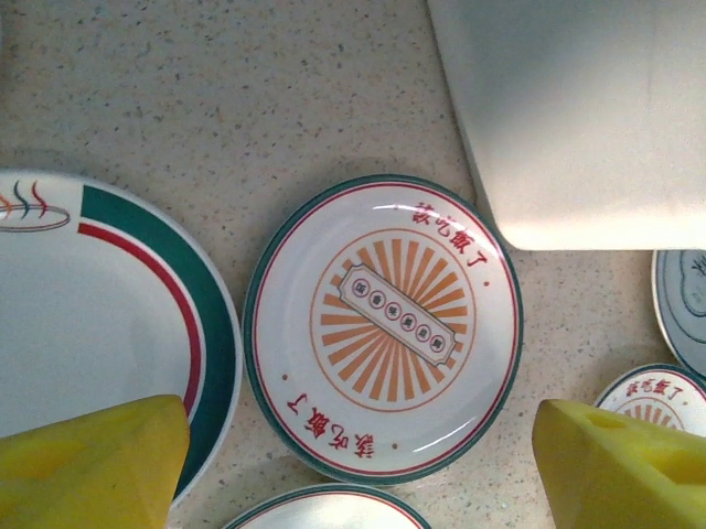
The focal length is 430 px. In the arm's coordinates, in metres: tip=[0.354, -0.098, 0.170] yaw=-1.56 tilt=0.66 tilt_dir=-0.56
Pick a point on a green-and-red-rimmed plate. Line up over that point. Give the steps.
Green-and-red-rimmed plate: pixel (118, 313)
Spot straight below the gripper: (255, 346)
Gap right in the picture ≈ -0.067 m
Gap up in the picture ≈ 0.017 m
Picture right, in the arm's axes = (cos(yaw), sin(yaw)) = (cos(-1.56), sin(-1.56)) = (0.011, -1.000)
Picture up, in the arm's axes = (-sin(yaw), cos(yaw)) = (1.000, 0.011)
Move = gap right × picture right + gap up × picture up = -0.067 × (0.011, -1.000) + 0.017 × (1.000, 0.011) = (0.016, 0.067) m
New position = tip + move = (0.354, -0.098) + (0.016, 0.067) = (0.370, -0.031) m
Length of the move = √(0.016² + 0.067²) = 0.069 m
Lined up already (within 0.02 m)? 0.069 ≥ 0.02, so no
